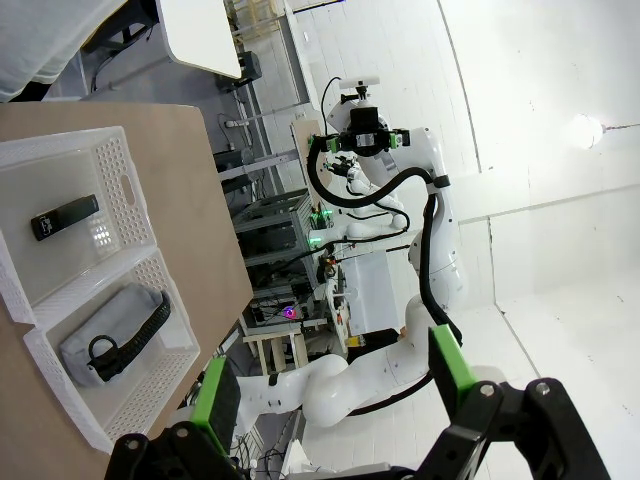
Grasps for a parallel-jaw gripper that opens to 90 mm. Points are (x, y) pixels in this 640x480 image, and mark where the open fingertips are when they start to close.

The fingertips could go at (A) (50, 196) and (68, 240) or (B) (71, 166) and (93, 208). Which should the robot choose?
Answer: A

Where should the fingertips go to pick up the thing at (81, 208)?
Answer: [[56, 201], [68, 233]]

